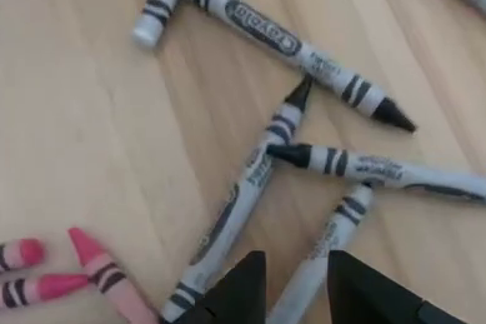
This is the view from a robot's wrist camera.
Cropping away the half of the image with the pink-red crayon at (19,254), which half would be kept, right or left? Right.
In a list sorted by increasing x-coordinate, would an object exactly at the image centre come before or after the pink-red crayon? After.
